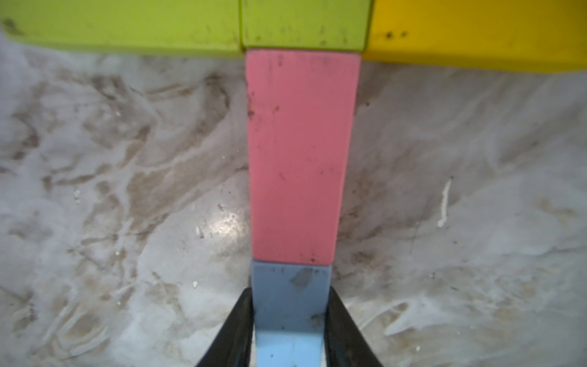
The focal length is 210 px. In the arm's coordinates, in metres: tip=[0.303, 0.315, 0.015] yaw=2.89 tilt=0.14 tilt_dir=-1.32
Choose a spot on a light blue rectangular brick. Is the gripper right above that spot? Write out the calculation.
Light blue rectangular brick: at (290, 320)
Spot straight below the gripper: (290, 299)
Gap right in the image ≈ 0.001 m
Gap up in the image ≈ 0.005 m (measured in the arm's xy plane; from this camera angle, the point appears below the landing spot)
Image right, in the arm's axes = (cos(yaw), sin(yaw)) = (cos(2.89), sin(2.89)) = (-0.969, 0.249)
Image up, in the arm's axes = (-sin(yaw), cos(yaw)) = (-0.249, -0.969)
Move = gap right * image right + gap up * image up = 0.001 * (-0.969, 0.249) + 0.005 * (-0.249, -0.969) = (-0.002, -0.005) m
New position = tip + move = (0.303, 0.315) + (-0.002, -0.005) = (0.301, 0.310) m
Length of the move = sqrt((-0.002)^2 + (-0.005)^2) = 0.005 m
Lined up (within 0.02 m)? 0.005 < 0.02, so yes
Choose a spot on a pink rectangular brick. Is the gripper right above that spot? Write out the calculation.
Pink rectangular brick: at (298, 159)
Spot straight below the gripper: (290, 299)
Gap right in the image ≈ 0.003 m
Gap up in the image ≈ 0.066 m
Image right, in the arm's axes = (cos(yaw), sin(yaw)) = (cos(2.89), sin(2.89)) = (-0.969, 0.249)
Image up, in the arm's axes = (-sin(yaw), cos(yaw)) = (-0.249, -0.969)
Move = gap right * image right + gap up * image up = 0.003 * (-0.969, 0.249) + 0.066 * (-0.249, -0.969) = (-0.019, -0.063) m
New position = tip + move = (0.303, 0.315) + (-0.019, -0.063) = (0.284, 0.252) m
Length of the move = sqrt((-0.019)^2 + (-0.063)^2) = 0.066 m
Lined up (within 0.02 m)? 0.066 >= 0.02, so no
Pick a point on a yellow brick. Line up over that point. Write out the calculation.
Yellow brick: at (476, 31)
Spot straight below the gripper: (290, 299)
Gap right in the image ≈ 0.044 m
Gap up in the image ≈ 0.095 m
Image right, in the arm's axes = (cos(yaw), sin(yaw)) = (cos(2.89), sin(2.89)) = (-0.969, 0.249)
Image up, in the arm's axes = (-sin(yaw), cos(yaw)) = (-0.249, -0.969)
Move = gap right * image right + gap up * image up = 0.044 * (-0.969, 0.249) + 0.095 * (-0.249, -0.969) = (-0.066, -0.081) m
New position = tip + move = (0.303, 0.315) + (-0.066, -0.081) = (0.237, 0.234) m
Length of the move = sqrt((-0.066)^2 + (-0.081)^2) = 0.104 m
Lined up already (within 0.02 m)? 0.104 >= 0.02, so no
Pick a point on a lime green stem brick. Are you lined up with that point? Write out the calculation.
Lime green stem brick: at (305, 25)
Spot straight below the gripper: (290, 299)
Gap right in the image ≈ 0.003 m
Gap up in the image ≈ 0.096 m
Image right, in the arm's axes = (cos(yaw), sin(yaw)) = (cos(2.89), sin(2.89)) = (-0.969, 0.249)
Image up, in the arm's axes = (-sin(yaw), cos(yaw)) = (-0.249, -0.969)
Move = gap right * image right + gap up * image up = 0.003 * (-0.969, 0.249) + 0.096 * (-0.249, -0.969) = (-0.027, -0.092) m
New position = tip + move = (0.303, 0.315) + (-0.027, -0.092) = (0.276, 0.223) m
Length of the move = sqrt((-0.027)^2 + (-0.092)^2) = 0.096 m
Lined up (within 0.02 m)? 0.096 >= 0.02, so no
